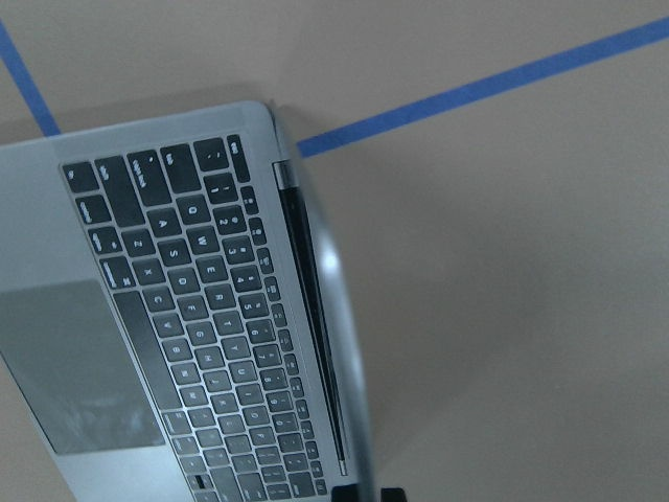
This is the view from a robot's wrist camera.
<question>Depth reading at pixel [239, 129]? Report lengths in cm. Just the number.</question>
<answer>24.3</answer>
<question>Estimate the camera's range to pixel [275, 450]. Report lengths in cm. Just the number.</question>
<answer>31.8</answer>
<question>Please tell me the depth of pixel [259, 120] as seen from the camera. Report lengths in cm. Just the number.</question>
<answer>24.3</answer>
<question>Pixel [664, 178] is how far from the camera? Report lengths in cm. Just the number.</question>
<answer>27.0</answer>
